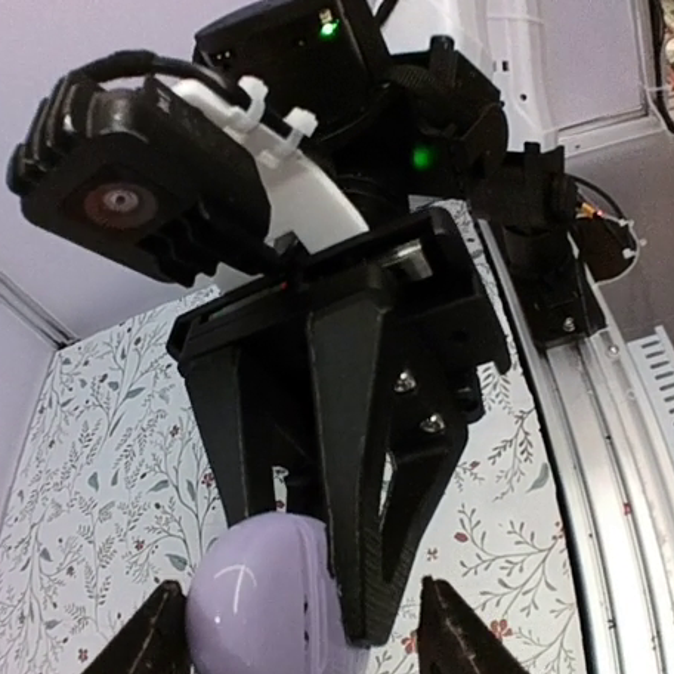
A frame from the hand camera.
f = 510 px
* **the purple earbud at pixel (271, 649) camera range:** 3.3 inches.
